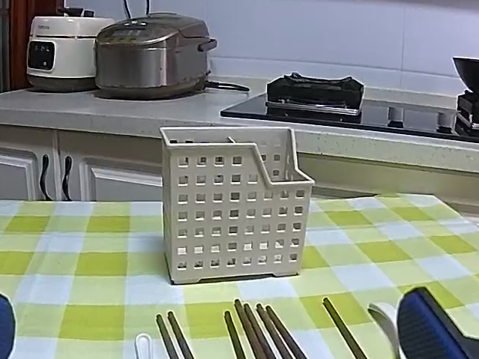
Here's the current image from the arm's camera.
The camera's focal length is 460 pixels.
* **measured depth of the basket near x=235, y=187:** 0.447 metres
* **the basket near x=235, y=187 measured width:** 0.148 metres
